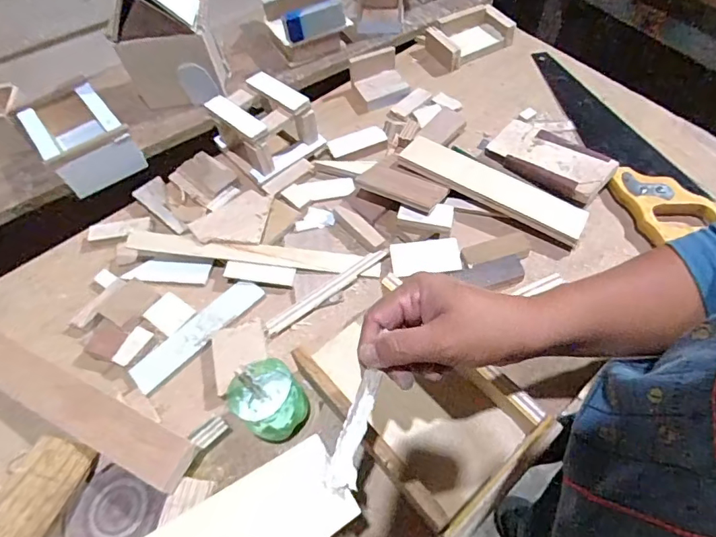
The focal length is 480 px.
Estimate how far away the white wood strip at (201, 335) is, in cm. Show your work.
Opposite edges: (136, 387), (255, 284)
Real span ≈ 16.5 cm
Span in the image = √((255 - 136)² + (387 - 284)²) = 157 px
Depth = focal length · real span / span in the image = 480 · 16.5 / 157 = 50.4 cm
